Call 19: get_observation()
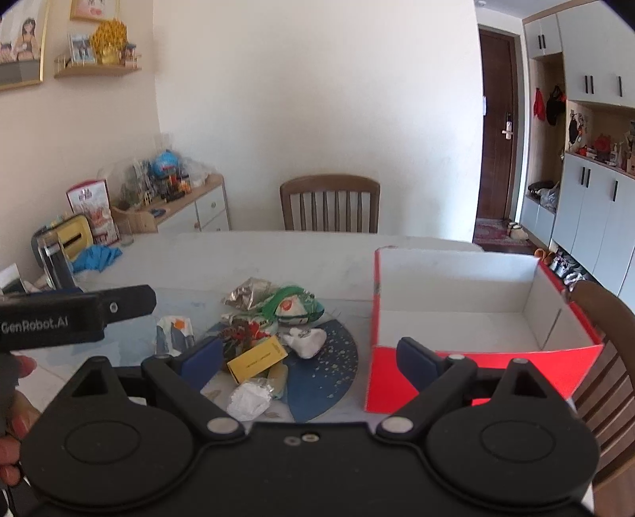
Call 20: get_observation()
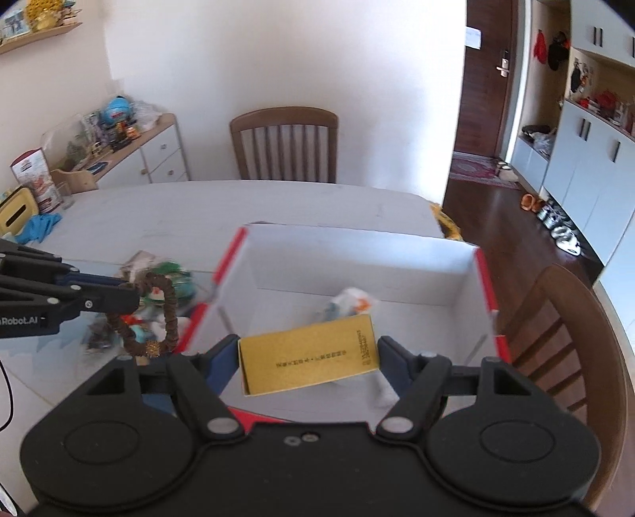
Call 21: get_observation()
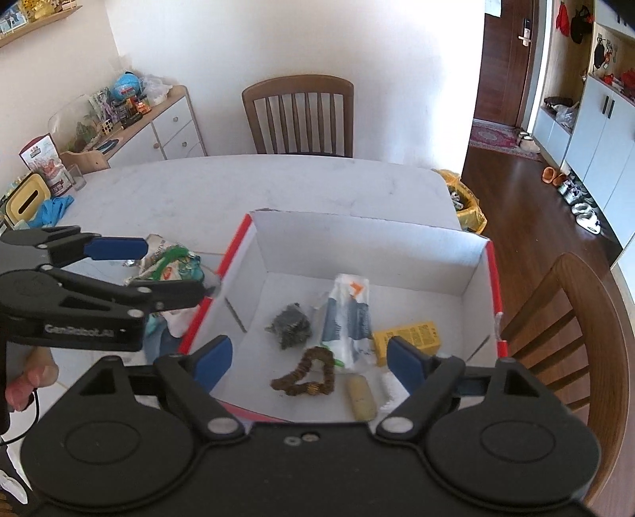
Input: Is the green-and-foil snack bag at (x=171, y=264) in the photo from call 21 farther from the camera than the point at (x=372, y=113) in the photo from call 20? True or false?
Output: false
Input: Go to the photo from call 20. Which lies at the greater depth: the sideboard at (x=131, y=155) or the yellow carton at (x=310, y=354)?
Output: the sideboard
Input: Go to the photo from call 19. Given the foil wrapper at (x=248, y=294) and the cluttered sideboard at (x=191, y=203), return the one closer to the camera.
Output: the foil wrapper
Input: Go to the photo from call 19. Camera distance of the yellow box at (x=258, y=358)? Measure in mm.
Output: 346 millimeters
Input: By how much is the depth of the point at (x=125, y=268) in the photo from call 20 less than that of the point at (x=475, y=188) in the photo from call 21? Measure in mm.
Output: 1288 millimeters
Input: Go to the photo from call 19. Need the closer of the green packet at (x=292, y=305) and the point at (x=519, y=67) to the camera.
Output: the green packet at (x=292, y=305)
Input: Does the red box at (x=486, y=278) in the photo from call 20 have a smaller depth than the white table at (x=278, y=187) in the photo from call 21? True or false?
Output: true
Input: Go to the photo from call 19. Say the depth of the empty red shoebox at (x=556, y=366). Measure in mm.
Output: 218 millimeters
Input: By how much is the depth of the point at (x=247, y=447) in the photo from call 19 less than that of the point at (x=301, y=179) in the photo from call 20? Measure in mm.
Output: 1234 millimeters
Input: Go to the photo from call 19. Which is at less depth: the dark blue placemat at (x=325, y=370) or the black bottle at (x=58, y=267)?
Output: the dark blue placemat
